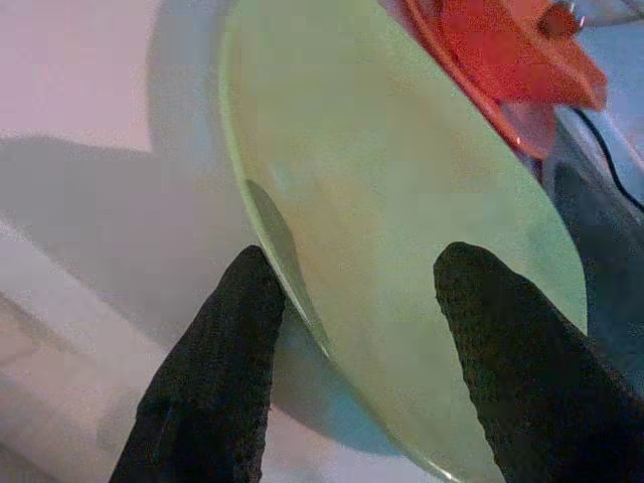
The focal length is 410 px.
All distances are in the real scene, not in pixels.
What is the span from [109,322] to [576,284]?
0.239 m

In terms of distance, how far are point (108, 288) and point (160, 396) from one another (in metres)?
0.045

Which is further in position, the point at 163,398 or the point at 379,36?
the point at 379,36

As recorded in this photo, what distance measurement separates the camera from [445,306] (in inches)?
3.89

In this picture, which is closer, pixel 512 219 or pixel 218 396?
pixel 218 396

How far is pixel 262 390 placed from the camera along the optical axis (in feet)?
0.247

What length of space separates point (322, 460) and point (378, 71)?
17.0 cm

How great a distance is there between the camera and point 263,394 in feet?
0.249

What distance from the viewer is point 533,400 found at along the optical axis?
63mm

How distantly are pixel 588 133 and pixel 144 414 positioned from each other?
24.84 inches

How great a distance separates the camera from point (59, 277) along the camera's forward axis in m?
0.091

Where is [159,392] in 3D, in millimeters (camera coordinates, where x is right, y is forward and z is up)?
(-26, 62, -23)

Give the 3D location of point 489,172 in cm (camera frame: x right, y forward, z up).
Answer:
(9.3, 23.6, 4.1)

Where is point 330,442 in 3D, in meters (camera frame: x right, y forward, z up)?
(0.001, 0.109, -0.053)

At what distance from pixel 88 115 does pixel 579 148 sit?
0.586 metres

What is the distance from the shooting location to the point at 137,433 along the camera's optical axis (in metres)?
0.059

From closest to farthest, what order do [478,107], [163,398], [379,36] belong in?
[163,398], [379,36], [478,107]

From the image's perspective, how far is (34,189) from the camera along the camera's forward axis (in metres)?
0.093

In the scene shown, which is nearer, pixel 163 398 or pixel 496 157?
pixel 163 398

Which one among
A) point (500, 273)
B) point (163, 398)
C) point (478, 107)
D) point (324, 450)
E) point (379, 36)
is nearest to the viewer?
point (163, 398)

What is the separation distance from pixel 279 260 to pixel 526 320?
0.050m

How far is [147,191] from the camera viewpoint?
10.9 cm

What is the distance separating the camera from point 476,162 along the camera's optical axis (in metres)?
0.233
